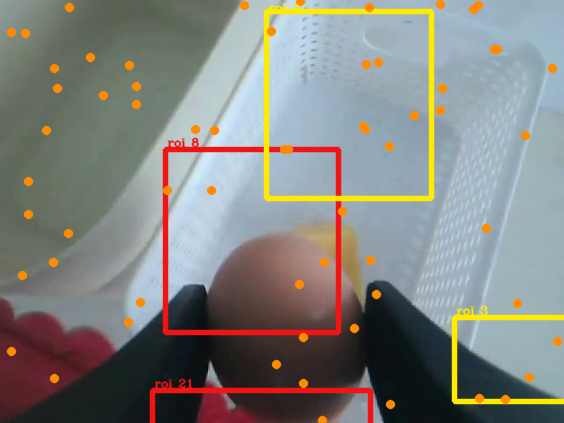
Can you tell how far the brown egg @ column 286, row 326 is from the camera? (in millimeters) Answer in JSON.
{"result_mm": 95}
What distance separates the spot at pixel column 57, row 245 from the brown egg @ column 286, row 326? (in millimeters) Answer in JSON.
{"result_mm": 249}
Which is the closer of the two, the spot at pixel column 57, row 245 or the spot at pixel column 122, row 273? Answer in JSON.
{"result": "spot at pixel column 122, row 273"}
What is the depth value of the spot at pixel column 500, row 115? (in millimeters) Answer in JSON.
{"result_mm": 258}
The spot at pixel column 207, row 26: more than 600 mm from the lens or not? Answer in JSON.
{"result": false}
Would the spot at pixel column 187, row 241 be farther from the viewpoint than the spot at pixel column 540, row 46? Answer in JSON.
{"result": false}
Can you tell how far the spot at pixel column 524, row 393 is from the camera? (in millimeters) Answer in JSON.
{"result_mm": 67}
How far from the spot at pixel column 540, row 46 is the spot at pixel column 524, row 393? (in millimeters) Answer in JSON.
{"result_mm": 271}
